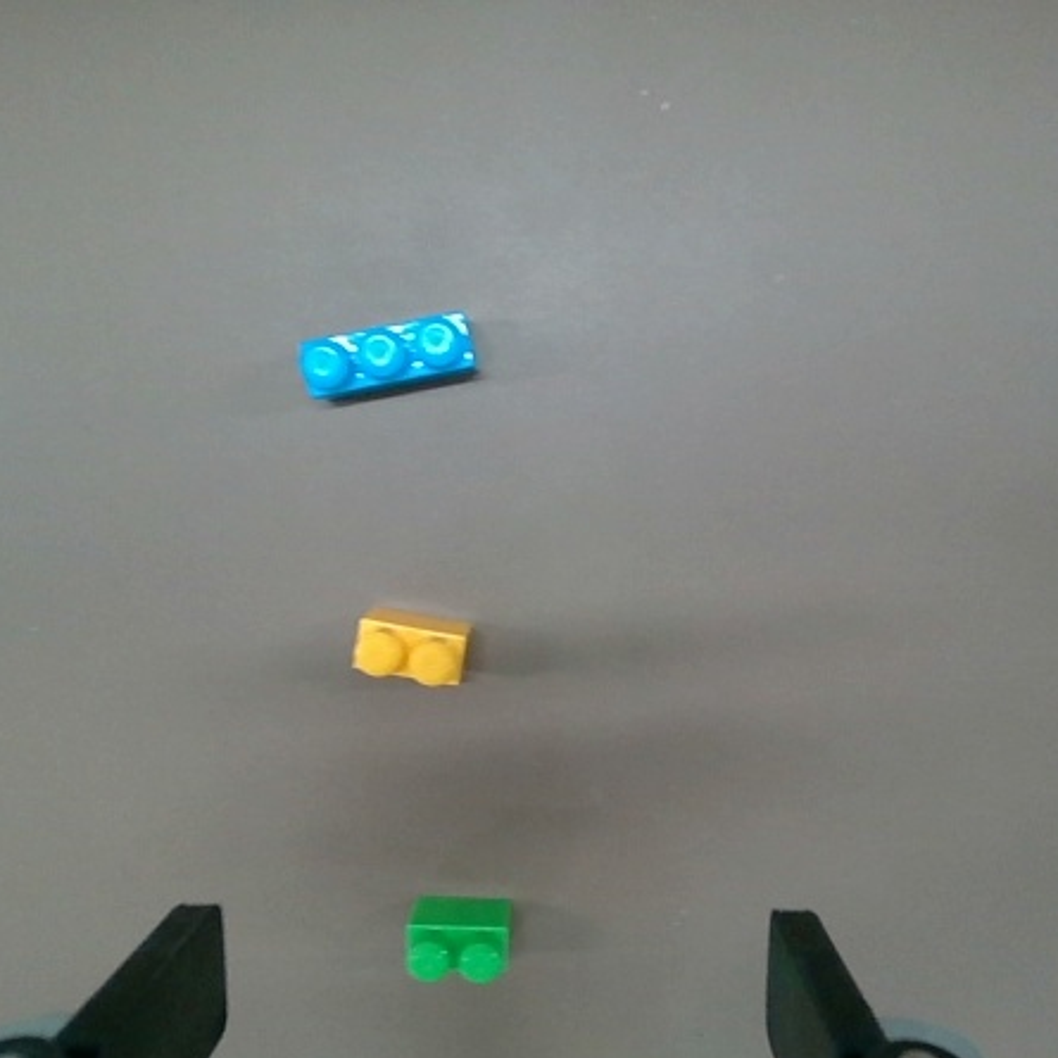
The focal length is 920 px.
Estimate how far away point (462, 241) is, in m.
0.542
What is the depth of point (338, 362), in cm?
50.7
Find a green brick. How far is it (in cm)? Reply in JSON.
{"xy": [460, 933], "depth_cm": 57.9}
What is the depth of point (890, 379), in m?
0.561
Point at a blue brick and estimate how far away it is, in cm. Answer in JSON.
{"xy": [386, 357], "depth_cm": 51.0}
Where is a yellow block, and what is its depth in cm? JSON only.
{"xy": [400, 643], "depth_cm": 54.2}
